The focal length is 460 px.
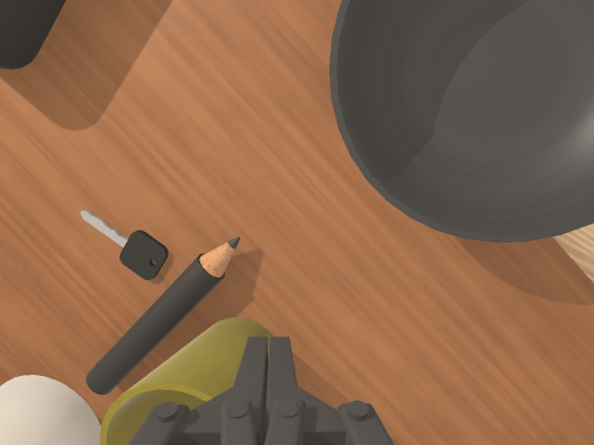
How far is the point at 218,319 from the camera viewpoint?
263 mm

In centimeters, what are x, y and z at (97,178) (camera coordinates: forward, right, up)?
(25.7, -11.2, 2.5)

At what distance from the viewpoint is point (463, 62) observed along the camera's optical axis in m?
0.205

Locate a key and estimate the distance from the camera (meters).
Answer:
(134, 247), 0.259 meters

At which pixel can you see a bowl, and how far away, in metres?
[506,84], 0.203 metres

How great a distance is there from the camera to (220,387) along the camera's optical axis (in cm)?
18.4

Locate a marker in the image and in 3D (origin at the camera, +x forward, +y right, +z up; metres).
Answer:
(161,317), at (0.249, -0.074, -0.052)

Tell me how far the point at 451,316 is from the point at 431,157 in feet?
0.277

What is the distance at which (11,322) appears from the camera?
0.960 ft

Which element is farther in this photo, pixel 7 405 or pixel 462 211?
pixel 7 405

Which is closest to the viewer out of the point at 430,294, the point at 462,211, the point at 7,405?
the point at 462,211

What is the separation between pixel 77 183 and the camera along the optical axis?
10.25 inches

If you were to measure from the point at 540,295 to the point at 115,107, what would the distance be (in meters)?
0.240

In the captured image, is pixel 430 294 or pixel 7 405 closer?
pixel 430 294

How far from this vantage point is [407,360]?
24.6 cm

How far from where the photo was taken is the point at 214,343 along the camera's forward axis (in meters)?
0.219

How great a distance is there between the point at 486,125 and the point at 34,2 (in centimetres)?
22.3

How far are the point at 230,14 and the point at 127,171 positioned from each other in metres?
0.100

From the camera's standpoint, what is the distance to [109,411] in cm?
18.6

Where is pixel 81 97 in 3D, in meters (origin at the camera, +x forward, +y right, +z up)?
(0.248, -0.117, 0.068)
